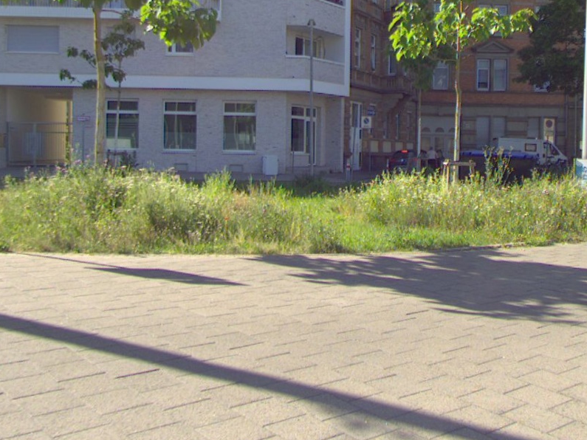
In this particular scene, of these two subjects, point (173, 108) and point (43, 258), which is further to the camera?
point (173, 108)

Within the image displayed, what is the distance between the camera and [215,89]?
1351 inches

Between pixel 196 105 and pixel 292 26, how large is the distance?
5.85m

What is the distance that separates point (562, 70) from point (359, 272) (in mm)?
28174

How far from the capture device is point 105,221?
32.1 feet

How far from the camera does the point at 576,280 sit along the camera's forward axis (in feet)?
25.9

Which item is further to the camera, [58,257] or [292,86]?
[292,86]

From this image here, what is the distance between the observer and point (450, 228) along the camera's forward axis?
11482mm

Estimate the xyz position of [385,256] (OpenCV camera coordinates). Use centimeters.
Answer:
(111, 42, 892)

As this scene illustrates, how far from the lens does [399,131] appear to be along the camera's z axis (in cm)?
4620

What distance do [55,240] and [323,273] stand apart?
357 cm

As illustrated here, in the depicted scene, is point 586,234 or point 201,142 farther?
point 201,142

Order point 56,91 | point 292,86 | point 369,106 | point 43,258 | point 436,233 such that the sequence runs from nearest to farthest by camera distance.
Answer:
point 43,258, point 436,233, point 292,86, point 56,91, point 369,106

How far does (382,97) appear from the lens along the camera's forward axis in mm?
42256

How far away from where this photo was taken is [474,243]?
9970 mm

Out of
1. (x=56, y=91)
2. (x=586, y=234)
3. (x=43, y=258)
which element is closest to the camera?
(x=43, y=258)

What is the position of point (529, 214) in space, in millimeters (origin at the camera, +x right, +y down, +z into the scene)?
(3826, -94, 11791)

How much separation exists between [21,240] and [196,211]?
2363 millimetres

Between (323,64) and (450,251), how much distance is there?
26439mm

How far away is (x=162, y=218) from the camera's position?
32.8 feet

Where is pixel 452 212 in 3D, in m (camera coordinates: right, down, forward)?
(2.59, -0.13, 11.86)

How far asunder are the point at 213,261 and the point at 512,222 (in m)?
5.56

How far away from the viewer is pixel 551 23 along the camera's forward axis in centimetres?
3765
